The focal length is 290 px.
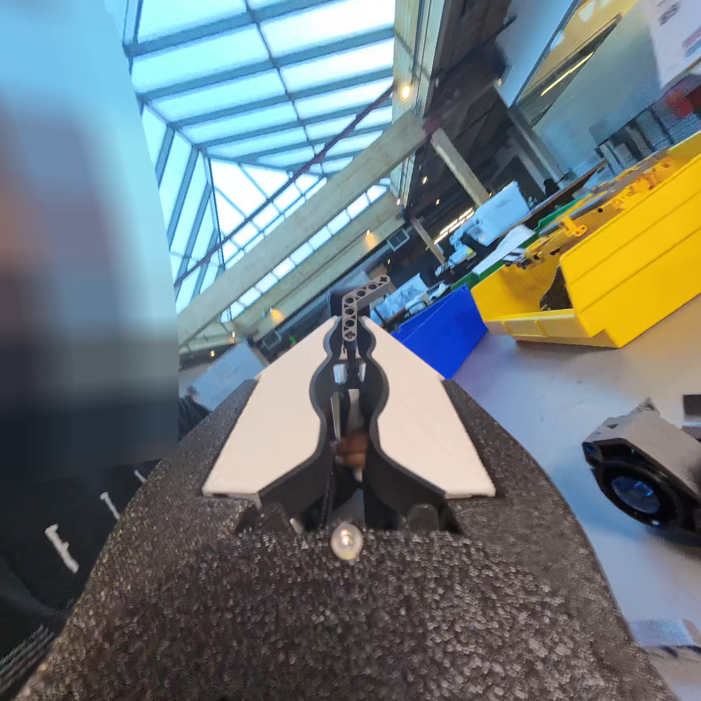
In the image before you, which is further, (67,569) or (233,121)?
(233,121)

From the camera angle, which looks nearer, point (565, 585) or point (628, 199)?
point (565, 585)

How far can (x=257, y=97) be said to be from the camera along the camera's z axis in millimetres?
4445

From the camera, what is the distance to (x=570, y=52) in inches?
153.35

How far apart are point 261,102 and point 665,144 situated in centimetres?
555.7

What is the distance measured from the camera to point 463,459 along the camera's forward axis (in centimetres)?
7.0

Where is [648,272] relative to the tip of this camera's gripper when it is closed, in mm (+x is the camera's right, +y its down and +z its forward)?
(257, -53, 101)

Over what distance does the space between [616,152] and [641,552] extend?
621.0 cm

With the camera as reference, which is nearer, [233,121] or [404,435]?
[404,435]

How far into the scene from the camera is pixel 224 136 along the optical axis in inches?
193.52

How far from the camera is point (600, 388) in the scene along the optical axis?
240 millimetres

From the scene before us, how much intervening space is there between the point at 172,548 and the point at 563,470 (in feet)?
0.747

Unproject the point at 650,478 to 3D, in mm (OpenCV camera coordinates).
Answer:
(124, 53, 121)

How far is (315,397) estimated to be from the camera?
8.9 cm

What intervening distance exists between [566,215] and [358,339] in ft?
1.179

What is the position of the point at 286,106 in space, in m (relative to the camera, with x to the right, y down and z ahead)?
(-1.030, -3.902, 4.702)

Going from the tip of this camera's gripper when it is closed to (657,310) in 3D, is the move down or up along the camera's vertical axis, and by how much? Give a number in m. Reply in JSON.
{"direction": "up", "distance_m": 0.021}

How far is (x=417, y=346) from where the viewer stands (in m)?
0.457

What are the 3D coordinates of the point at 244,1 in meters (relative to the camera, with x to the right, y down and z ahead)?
(-1.224, -4.011, 3.382)

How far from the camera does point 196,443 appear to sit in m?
0.074

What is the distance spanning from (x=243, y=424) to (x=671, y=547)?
18.5 centimetres

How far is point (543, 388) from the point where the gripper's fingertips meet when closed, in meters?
0.242

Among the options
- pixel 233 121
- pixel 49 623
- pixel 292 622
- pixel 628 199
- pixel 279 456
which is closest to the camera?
pixel 292 622

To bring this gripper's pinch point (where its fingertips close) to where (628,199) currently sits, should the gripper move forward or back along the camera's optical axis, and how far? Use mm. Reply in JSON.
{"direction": "forward", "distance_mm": 121}

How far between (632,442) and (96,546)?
336mm

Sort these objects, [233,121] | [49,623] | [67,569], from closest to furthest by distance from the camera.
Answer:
1. [49,623]
2. [67,569]
3. [233,121]

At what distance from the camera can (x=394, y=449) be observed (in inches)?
2.85
